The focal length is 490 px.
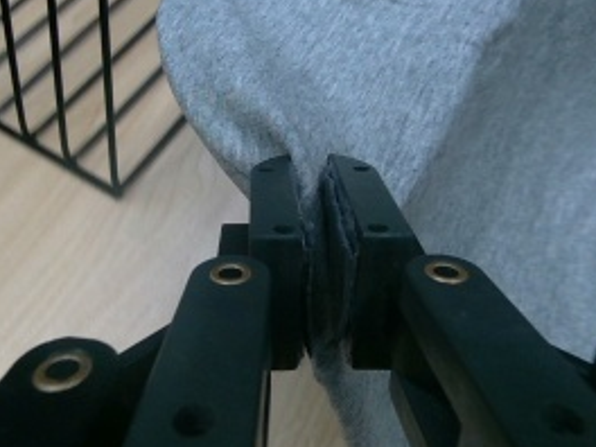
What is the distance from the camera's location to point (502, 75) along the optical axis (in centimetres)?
16.3

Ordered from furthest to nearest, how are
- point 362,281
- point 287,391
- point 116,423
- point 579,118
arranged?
1. point 579,118
2. point 287,391
3. point 362,281
4. point 116,423

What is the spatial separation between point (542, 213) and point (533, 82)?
5.0 cm

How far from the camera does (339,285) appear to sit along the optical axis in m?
0.09

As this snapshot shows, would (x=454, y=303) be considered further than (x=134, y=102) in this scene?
No

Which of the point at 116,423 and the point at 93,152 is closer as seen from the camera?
the point at 116,423

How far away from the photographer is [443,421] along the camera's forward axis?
0.232 ft

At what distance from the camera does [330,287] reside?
0.10 meters

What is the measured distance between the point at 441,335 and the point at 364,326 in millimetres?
23

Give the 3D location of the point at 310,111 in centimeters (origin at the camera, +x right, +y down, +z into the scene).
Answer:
(0.3, -2.7, 11.9)

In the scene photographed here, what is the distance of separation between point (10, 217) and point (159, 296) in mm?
87

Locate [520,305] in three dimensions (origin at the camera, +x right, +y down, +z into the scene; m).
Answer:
(0.079, 0.029, 0.179)

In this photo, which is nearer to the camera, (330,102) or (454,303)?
(454,303)

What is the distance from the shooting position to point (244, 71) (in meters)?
0.11

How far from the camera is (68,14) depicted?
29.0 cm

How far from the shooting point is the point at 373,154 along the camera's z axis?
4.70 inches

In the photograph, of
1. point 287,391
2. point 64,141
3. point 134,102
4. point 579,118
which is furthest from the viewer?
point 134,102

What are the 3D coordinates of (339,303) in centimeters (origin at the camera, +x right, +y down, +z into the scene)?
(0.7, 1.5, 9.0)

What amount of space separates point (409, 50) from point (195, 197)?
118 millimetres

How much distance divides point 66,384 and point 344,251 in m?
0.05

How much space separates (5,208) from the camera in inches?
8.81

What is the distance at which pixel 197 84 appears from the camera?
11.4 cm

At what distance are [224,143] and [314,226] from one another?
0.098 ft
